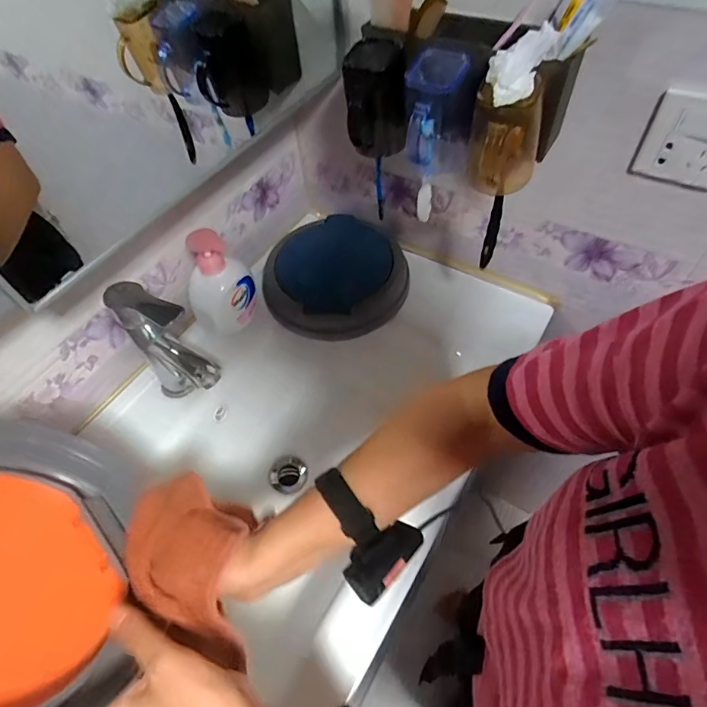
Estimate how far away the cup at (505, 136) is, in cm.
47.3
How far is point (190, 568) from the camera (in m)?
0.351
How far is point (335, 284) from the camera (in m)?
0.731
